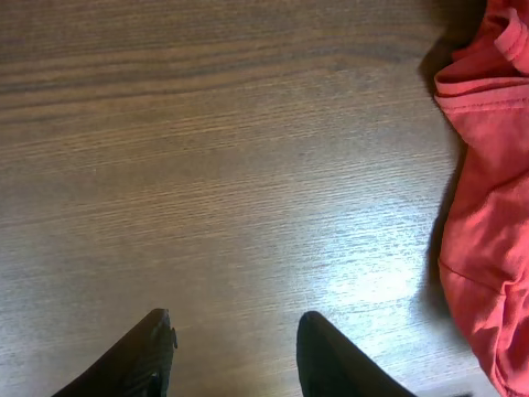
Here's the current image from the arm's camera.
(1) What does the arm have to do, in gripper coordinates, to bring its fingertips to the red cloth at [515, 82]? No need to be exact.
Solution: right 17 centimetres / up 5 centimetres / forward 15 centimetres
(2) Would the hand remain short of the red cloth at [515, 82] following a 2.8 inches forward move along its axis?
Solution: yes
